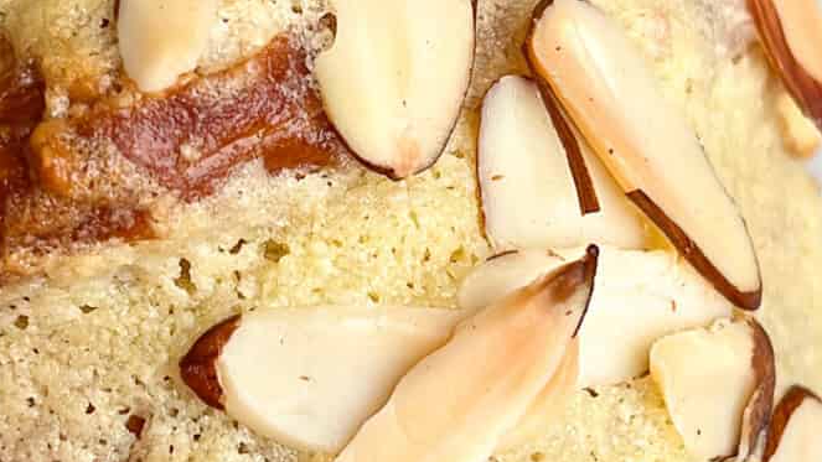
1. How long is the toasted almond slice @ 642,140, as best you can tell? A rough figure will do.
approximately 24 mm
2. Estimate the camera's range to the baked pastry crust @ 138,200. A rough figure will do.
approximately 219 mm
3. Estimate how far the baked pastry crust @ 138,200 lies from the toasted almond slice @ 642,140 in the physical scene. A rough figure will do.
approximately 33 mm
